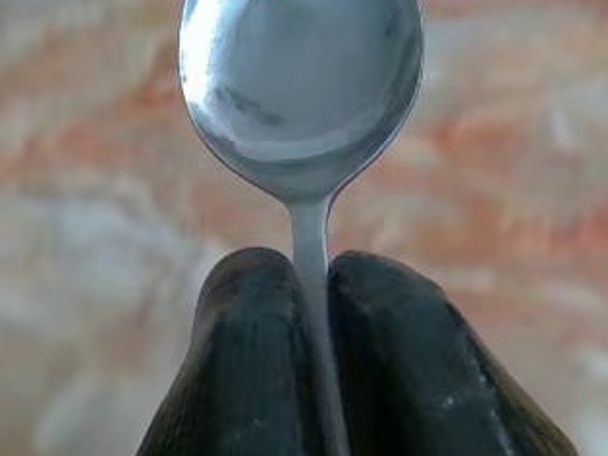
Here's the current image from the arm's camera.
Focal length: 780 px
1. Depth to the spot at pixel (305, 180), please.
Approx. 4.8 inches
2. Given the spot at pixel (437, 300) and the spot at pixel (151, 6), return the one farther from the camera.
The spot at pixel (151, 6)
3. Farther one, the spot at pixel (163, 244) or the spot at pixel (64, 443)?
The spot at pixel (163, 244)
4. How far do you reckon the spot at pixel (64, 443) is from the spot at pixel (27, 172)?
Approx. 5.3 inches
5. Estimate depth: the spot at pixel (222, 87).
Approx. 5.0 inches
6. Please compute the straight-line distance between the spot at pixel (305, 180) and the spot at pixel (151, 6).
Approx. 13.5 inches
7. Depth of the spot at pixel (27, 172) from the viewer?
Approx. 11.8 inches
